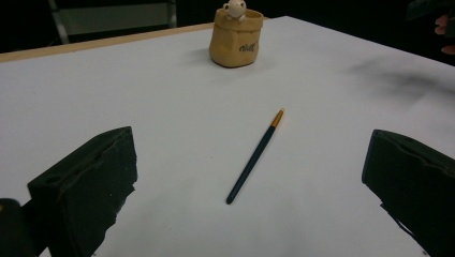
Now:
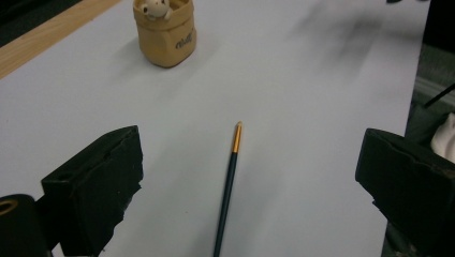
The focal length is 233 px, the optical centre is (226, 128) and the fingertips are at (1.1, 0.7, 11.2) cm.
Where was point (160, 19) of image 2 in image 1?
[235, 20]
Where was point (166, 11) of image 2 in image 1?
[242, 14]
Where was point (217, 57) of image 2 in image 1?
[272, 71]
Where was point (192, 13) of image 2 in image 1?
[260, 29]
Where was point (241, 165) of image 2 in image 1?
[277, 139]
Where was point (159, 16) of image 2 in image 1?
[235, 17]
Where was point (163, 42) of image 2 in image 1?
[231, 41]
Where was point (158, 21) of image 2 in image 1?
[232, 21]
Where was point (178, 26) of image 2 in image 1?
[247, 32]
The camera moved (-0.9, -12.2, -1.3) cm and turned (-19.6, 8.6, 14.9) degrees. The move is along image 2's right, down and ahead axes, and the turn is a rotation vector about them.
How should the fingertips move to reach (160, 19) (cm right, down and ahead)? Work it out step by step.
Match in image 1: (235, 20)
Lens distortion: small
Without the rotation = (235, 20) rotated by (19.6, -8.6, -14.9) degrees = (149, -96)
Parallax in y = -96 - 19 = -115 px
Pixels from centre = -96 - 128 = -224 px
Depth = (focal length * move down - pixels from centre * move ahead) / parallax = (233 * (-12.2) - (-224) * (-1.3)) / (-115) = (-2842.6 - 291.2) / (-115) = -3133.8 / (-115) = 27.3 cm
Right of the camera = (x - centre x) * depth / focal length = (160 - 226) * 27.3 / 233 = -7.7 cm
Down from the camera = (y - centre y) * depth / focal length = (19 - 128) * 27.3 / 233 = -12.8 cm
Offset = (right, down, depth) - fingertips = (-7.7, -12.8, 27.3) - (1.1, 0.7, 11.2) = (-8.8, -13.5, 16.1) cm
Is that point where the fingertips would close? no
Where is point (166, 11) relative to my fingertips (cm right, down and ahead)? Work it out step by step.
Match in image 1: (242, 14)
Lens distortion: small
Without the rotation = (242, 14) rotated by (19.6, -8.6, -14.9) degrees = (155, -107)
Parallax in y = -107 - 11 = -118 px
Pixels from centre = -107 - 128 = -235 px
Depth = (focal length * move down - pixels from centre * move ahead) / parallax = (233 * (-12.2) - (-235) * (-1.3)) / (-118) = (-2842.6 - 305.5) / (-118) = -3148.1 / (-118) = 26.7 cm
Right of the camera = (x - centre x) * depth / focal length = (166 - 226) * 26.7 / 233 = -6.9 cm
Down from the camera = (y - centre y) * depth / focal length = (11 - 128) * 26.7 / 233 = -13.4 cm
Offset = (right, down, depth) - fingertips = (-6.9, -13.4, 26.7) - (1.1, 0.7, 11.2) = (-8.0, -14.1, 15.5) cm
Is that point where the fingertips would close? no
